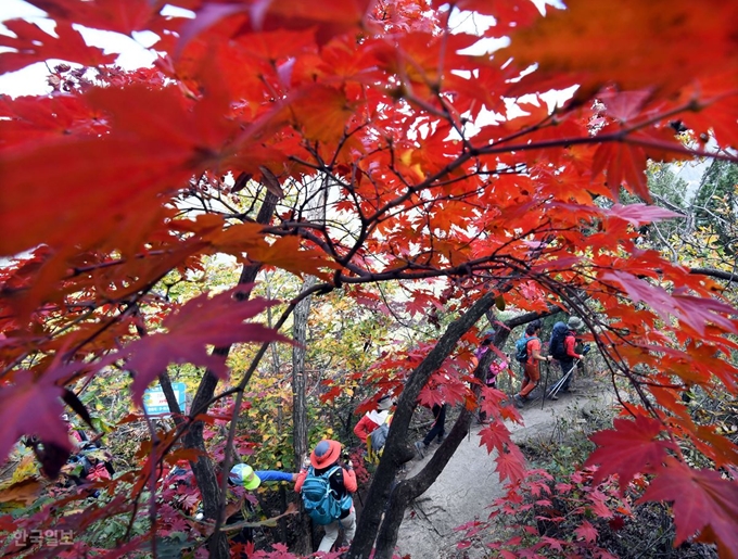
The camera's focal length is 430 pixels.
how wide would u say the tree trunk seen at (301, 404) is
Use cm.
13.0
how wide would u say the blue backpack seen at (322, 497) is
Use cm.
34.7
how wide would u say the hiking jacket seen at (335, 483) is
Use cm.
48.3
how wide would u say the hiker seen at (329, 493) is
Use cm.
44.2
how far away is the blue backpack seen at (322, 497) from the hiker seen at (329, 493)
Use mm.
63
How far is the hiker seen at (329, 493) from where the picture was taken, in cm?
344.8
